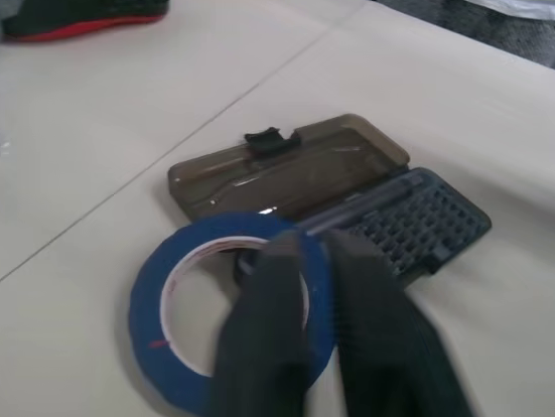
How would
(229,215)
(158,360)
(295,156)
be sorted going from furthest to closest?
(295,156), (229,215), (158,360)

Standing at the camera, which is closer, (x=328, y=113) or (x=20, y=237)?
(x=20, y=237)

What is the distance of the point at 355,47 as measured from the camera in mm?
530

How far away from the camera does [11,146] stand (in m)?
0.29

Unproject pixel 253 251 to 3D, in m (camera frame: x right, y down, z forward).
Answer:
(-0.015, 0.026, 0.243)

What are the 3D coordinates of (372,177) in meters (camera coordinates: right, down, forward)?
(0.077, -0.025, 0.324)

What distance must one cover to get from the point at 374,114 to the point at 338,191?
0.15 m

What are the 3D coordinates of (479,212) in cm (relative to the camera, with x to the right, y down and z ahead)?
(15.9, 0.3, 31.1)

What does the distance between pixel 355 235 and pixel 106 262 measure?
0.523 ft

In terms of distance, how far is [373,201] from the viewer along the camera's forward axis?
0.958 feet

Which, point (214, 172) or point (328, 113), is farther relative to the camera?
point (328, 113)

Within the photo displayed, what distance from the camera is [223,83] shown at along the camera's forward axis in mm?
404

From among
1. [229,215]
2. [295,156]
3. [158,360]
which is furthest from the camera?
[295,156]

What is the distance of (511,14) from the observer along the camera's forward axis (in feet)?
2.47

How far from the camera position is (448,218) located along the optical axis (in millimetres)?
297

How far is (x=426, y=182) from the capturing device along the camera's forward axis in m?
0.32

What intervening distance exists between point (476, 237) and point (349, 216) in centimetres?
9.9

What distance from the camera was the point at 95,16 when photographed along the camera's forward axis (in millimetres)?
411

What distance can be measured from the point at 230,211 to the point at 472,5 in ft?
2.52

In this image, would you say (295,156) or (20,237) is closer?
(20,237)

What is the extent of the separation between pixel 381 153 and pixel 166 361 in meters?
0.25

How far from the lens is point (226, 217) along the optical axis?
246 millimetres

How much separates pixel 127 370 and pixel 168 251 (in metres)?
0.07
